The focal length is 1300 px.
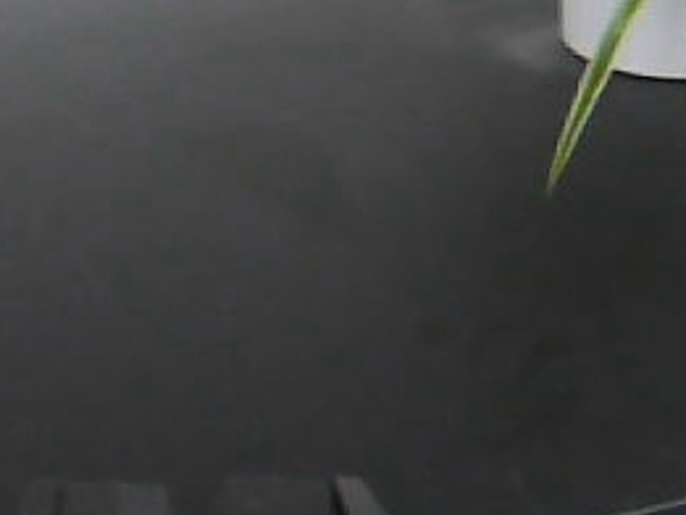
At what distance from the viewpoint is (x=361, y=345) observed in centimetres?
61.3

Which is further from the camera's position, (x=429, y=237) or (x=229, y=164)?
(x=229, y=164)

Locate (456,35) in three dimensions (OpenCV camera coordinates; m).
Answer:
(0.080, -0.160, 0.945)

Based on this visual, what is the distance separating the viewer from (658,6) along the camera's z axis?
853 mm

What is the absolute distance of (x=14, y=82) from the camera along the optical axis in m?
0.867

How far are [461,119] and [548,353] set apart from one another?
24.5 centimetres

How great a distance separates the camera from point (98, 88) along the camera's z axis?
0.860 metres

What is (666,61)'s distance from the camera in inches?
34.51

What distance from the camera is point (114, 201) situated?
0.726 m

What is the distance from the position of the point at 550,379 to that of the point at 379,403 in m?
0.080

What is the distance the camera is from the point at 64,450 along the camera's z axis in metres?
0.542

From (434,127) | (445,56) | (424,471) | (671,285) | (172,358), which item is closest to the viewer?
(424,471)

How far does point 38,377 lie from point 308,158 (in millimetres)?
251

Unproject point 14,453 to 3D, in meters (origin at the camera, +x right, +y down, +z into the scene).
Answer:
(-0.138, 0.083, 0.539)

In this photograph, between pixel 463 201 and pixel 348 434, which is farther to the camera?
pixel 463 201

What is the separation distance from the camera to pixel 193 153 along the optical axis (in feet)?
2.555

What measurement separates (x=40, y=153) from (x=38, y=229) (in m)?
0.095

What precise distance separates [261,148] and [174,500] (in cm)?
31.5

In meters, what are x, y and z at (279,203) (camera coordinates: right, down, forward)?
(-0.035, -0.030, 0.727)

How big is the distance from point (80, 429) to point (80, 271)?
0.128 metres

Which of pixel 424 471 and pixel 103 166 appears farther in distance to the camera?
pixel 103 166

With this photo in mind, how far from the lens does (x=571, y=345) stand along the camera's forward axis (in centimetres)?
62.1

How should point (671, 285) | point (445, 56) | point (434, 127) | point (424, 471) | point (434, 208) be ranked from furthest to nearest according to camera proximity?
point (445, 56)
point (434, 127)
point (434, 208)
point (671, 285)
point (424, 471)
